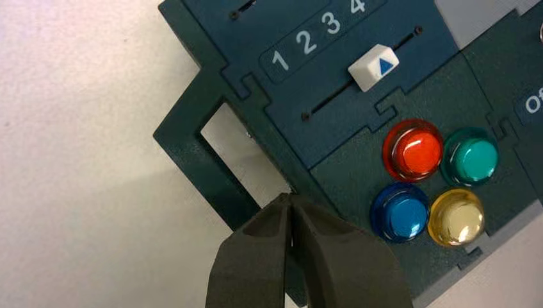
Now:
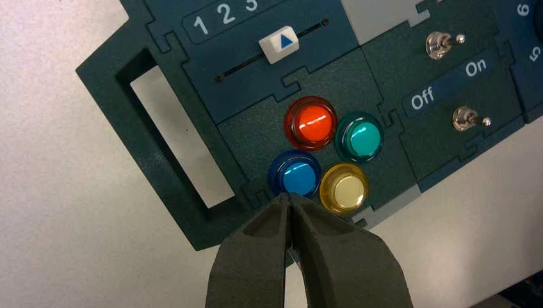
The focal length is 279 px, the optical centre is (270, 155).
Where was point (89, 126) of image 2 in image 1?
[141, 169]
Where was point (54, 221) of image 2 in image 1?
[98, 264]
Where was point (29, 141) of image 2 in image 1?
[81, 182]
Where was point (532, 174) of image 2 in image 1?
out of view
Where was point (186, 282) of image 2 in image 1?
out of view
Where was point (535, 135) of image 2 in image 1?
out of view
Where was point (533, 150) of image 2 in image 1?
out of view
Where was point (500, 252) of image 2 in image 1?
out of view
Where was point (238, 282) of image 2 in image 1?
on the gripper
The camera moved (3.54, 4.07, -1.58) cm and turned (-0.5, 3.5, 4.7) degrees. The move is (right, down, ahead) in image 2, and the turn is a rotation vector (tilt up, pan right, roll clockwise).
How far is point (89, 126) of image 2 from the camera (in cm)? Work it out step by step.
Same point in image 1: (141, 169)
Lens distortion: small
Corrected for the turn = (141, 169) rotated by (0.5, -3.5, -4.7) degrees = (121, 179)
Disparity in y = 179 - 126 = 53 px
Pixels from centre = 179 - 155 = 24 px
Depth = (focal length · move down - pixels from centre · move ahead) / disparity = (279 · 4.07 - 24 · (-1.58)) / 53 = (1135.53 - (-37.92)) / 53 = 1173.45 / 53 = 22.1 cm
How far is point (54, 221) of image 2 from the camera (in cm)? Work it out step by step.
Same point in image 1: (98, 264)
Lens distortion: small
Corrected for the turn = (98, 264) rotated by (0.5, -3.5, -4.7) degrees = (84, 280)
Disparity in y = 280 - 221 = 59 px
Pixels from centre = 280 - 155 = 125 px
Depth = (focal length · move down - pixels from centre · move ahead) / disparity = (279 · 4.07 - 125 · (-1.58)) / 59 = (1135.53 - (-197.5)) / 59 = 1333.03 / 59 = 22.6 cm
